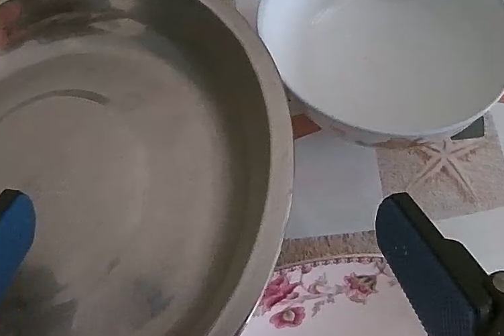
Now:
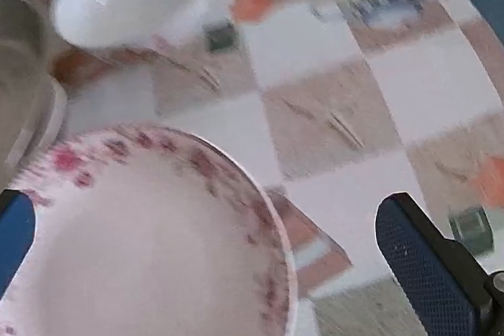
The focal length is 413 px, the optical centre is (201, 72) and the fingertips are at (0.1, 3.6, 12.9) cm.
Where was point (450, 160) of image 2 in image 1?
out of view
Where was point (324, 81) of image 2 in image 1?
out of view
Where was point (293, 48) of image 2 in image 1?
out of view
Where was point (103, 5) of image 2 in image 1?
[319, 35]
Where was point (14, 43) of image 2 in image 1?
[160, 59]
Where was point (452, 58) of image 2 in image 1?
out of view
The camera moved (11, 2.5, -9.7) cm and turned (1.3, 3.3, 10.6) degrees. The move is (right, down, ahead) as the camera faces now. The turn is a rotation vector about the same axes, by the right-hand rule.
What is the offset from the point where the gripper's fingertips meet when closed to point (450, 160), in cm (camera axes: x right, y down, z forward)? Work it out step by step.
In image 1: out of view, so can't triangulate
Depth by eye ≈ 17.9 cm
Right of the camera ≈ 12.7 cm
Down from the camera ≈ 4.5 cm
From the fingertips = (right, down, depth) - fingertips = (12.7, 4.5, 17.9) - (0.1, 3.6, 12.9) = (12.6, 0.9, 5.0) cm
Between the fingers? no
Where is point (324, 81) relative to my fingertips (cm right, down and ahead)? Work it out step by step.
In image 1: out of view, so can't triangulate
Depth by eye ≈ 23.1 cm
Right of the camera ≈ 7.1 cm
Down from the camera ≈ 0.5 cm
From the fingertips = (right, down, depth) - fingertips = (7.1, 0.5, 23.1) - (0.1, 3.6, 12.9) = (7.0, -3.1, 10.2) cm
Between the fingers? no
